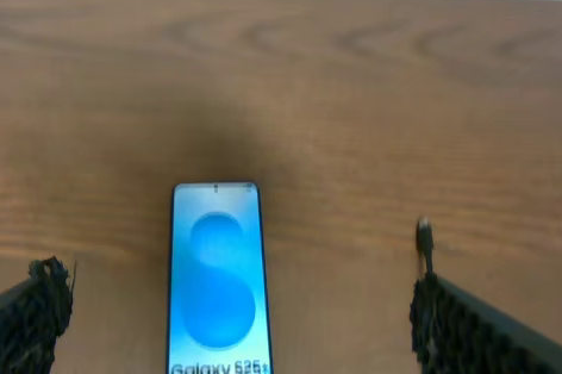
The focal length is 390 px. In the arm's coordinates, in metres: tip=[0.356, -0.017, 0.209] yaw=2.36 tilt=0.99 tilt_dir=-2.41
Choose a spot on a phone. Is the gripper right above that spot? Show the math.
Phone: pixel (218, 334)
Going straight down, the gripper lands at: (209, 354)
Offset right in the image ≈ 0.006 m
Offset up in the image ≈ 0.014 m
Image right, in the arm's axes = (cos(yaw), sin(yaw)) = (cos(2.36), sin(2.36)) = (-0.710, 0.704)
Image up, in the arm's axes = (-sin(yaw), cos(yaw)) = (-0.704, -0.710)
Move = offset right × image right + offset up × image up = 0.006 × (-0.710, 0.704) + 0.014 × (-0.704, -0.710) = (-0.014, -0.006) m
Goal = tip + move = (0.356, -0.017) + (-0.014, -0.006) = (0.342, -0.023) m
Distance to move = √((-0.014)² + (-0.006)²) = 0.015 m
Lined up (within 0.02 m)? 0.015 < 0.02, so yes
